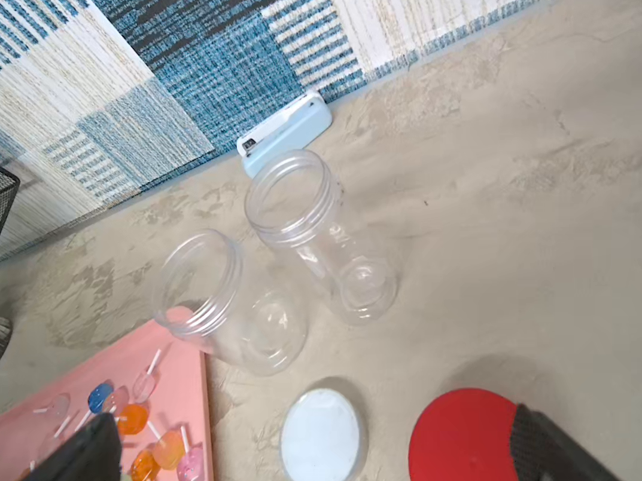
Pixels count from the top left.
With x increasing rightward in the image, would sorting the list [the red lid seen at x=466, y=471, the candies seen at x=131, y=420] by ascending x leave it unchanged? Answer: no
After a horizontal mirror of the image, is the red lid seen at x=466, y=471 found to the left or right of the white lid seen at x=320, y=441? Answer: left
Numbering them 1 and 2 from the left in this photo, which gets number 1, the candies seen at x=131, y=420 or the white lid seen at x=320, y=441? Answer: the candies
